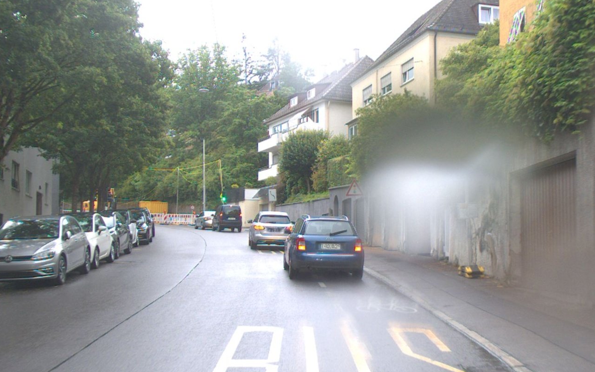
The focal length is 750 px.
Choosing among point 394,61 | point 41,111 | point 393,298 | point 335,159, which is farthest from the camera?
point 394,61

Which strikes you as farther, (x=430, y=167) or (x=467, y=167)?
(x=430, y=167)

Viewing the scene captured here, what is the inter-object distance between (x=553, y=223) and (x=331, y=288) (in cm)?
466

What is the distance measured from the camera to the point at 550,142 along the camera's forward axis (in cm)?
1319

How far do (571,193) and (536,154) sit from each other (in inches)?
52.3

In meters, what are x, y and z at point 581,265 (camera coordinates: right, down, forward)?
(4.64, 1.24, 11.92)

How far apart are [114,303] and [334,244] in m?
5.41

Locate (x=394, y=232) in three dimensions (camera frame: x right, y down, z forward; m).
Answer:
(3.74, 1.70, 28.55)

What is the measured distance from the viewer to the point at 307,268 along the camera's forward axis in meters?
16.6

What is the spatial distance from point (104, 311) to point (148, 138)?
90.8 ft

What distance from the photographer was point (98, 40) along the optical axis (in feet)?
67.4

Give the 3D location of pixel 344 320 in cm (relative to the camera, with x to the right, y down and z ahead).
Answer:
(68, 189, 1094)

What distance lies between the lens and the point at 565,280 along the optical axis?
13248 mm

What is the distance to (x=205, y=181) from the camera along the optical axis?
256ft

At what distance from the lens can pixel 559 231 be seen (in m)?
13.5

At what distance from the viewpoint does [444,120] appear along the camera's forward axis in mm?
21139

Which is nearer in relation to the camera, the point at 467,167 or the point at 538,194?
the point at 538,194

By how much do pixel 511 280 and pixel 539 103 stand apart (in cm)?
429

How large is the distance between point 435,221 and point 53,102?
524 inches

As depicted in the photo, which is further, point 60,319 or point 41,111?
point 41,111

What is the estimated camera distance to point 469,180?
1738 centimetres

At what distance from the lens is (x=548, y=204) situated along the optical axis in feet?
45.4

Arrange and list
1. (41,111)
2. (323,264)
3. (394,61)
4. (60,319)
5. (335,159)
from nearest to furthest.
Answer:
1. (60,319)
2. (323,264)
3. (41,111)
4. (335,159)
5. (394,61)
